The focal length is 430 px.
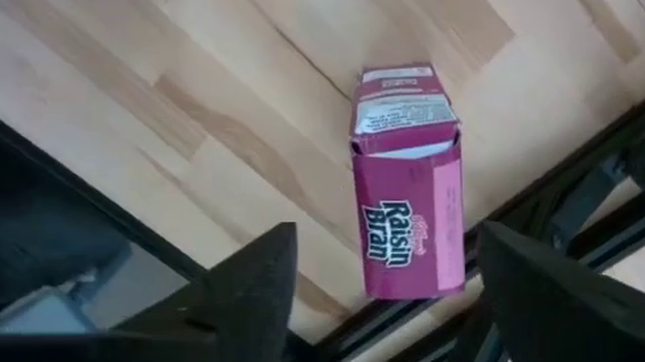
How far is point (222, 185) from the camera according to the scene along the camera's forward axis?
31.2 cm

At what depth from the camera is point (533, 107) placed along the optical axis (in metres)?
0.25

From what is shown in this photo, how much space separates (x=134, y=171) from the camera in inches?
12.57

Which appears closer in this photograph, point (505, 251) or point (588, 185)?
point (505, 251)

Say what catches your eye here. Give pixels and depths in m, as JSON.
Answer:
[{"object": "pink box", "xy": [407, 180], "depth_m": 0.148}]

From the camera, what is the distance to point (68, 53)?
28.4 centimetres

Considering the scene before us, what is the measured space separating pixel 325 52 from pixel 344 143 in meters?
0.06

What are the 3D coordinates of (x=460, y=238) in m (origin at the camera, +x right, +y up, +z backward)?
(0.053, -0.022, -0.161)

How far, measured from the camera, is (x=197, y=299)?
6.8cm

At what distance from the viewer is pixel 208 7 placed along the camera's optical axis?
0.26 m

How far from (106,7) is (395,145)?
0.710 ft

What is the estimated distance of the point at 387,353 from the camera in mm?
352

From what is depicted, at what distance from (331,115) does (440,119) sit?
0.430 feet

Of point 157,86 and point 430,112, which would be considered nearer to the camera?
point 430,112

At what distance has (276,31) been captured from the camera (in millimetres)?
254

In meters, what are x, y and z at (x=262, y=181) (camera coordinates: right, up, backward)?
(-0.041, 0.000, -0.306)

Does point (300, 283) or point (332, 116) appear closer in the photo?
point (332, 116)

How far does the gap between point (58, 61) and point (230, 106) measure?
115 mm
